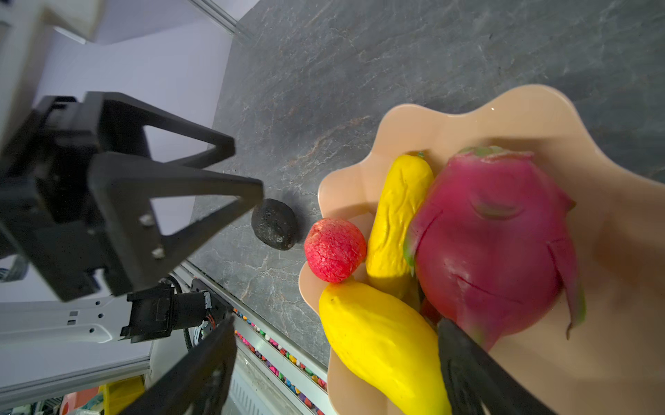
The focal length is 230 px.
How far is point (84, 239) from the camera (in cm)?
10.3
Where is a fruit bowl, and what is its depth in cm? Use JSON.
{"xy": [599, 372], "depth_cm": 12.6}
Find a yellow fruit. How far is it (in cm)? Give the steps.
Pixel: (384, 342)
Edge pixels: (364, 380), (417, 313)
Span in pixels = √((417 - 364)² + (380 - 313)²) = 85 px
Actual span ≈ 5.3 cm
Distance = focal length × actual span / span in pixels = 230 × 5.3 / 85 = 14.3 cm
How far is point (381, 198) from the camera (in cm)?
20.2
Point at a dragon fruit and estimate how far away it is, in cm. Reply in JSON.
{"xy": [490, 249], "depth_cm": 11.7}
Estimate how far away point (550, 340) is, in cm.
14.9
